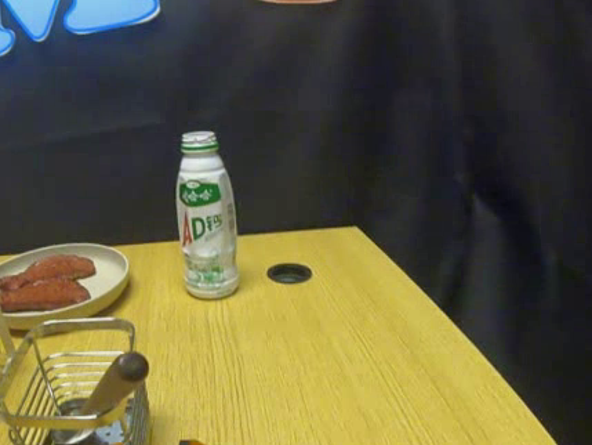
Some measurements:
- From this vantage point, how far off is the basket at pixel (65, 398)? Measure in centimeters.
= 26.5
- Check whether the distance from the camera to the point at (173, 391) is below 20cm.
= No.
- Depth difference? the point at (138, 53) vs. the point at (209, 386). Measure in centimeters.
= 26.8
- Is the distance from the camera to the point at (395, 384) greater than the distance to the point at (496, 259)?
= No.
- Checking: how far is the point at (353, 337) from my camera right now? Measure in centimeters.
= 41.4
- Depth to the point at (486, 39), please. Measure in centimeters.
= 65.9
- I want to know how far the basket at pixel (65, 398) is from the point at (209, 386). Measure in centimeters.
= 11.5
